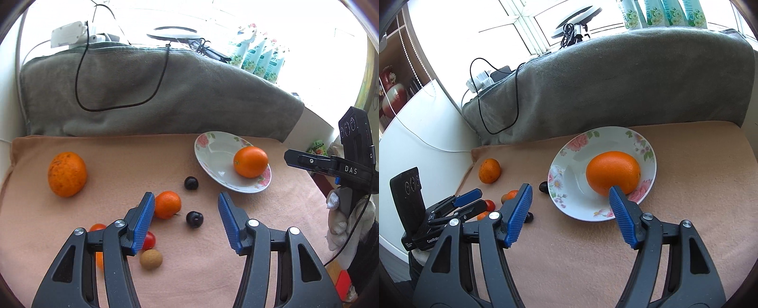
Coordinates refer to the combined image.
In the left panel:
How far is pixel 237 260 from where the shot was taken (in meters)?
0.16

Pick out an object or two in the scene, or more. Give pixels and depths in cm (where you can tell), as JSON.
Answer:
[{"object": "brown round fruit", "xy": [151, 260], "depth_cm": 13.0}, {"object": "large orange", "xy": [249, 161], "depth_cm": 25.3}, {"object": "peach cloth", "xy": [201, 272], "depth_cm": 14.1}, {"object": "flowered plate", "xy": [212, 152], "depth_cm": 31.7}, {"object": "black cable", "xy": [76, 78]}, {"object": "grey blanket", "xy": [181, 103], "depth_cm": 26.3}]

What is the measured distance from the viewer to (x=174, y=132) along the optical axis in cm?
31.6

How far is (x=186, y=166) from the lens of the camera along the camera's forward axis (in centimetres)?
27.8

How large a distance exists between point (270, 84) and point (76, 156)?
453mm

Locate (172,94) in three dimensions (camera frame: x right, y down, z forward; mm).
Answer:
(-25, -115, 251)

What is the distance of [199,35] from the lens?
0.40m

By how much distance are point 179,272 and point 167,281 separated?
2.0 centimetres

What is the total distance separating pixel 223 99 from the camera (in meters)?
0.29

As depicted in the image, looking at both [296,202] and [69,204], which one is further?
[296,202]

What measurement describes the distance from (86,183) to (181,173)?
171mm

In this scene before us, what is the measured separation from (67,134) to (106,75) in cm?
16.2

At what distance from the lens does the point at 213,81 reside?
25.4 centimetres

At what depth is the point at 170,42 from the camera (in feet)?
1.26

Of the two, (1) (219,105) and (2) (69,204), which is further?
(1) (219,105)

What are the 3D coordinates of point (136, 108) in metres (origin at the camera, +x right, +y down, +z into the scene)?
(-0.094, -0.091, 0.251)

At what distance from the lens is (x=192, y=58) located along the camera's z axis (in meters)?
0.23

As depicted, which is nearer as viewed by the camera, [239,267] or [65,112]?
[239,267]
